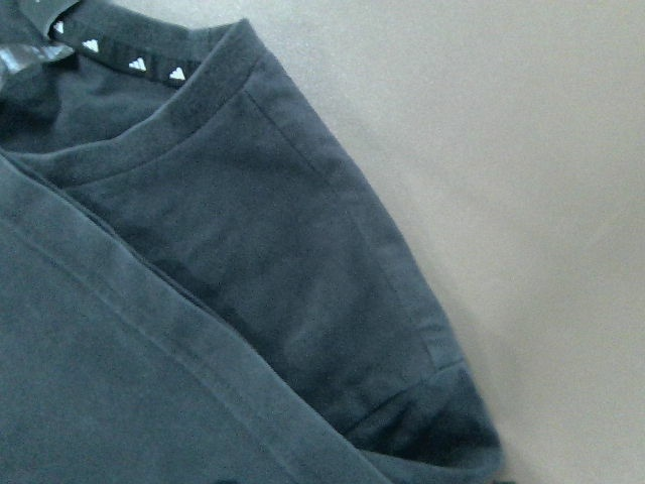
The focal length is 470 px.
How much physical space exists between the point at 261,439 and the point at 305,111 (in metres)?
0.118

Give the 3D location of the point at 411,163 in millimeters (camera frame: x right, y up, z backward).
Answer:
(33, 28, -173)

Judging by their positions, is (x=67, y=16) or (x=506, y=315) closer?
(x=506, y=315)

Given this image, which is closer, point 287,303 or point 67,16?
point 287,303

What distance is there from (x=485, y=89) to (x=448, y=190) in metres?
0.040

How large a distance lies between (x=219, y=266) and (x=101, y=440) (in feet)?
0.245

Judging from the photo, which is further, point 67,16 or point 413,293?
point 67,16

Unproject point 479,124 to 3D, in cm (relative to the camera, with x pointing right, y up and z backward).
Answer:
(5.7, 4.3, -17.1)

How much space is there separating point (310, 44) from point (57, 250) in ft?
0.409

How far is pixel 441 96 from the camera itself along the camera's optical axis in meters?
0.173

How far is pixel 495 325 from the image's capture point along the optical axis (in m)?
0.164

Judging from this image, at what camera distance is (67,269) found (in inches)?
6.90

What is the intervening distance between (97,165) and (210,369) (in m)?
0.089

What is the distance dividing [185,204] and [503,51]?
5.19 inches

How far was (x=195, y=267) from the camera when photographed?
0.575 feet

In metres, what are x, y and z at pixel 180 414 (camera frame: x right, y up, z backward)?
(-0.051, -0.062, -0.165)

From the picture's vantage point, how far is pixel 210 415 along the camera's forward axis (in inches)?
6.43

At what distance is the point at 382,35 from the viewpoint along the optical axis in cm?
17.8

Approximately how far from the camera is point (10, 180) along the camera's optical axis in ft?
0.591

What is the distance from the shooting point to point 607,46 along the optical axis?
6.59 inches

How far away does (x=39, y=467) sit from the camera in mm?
169
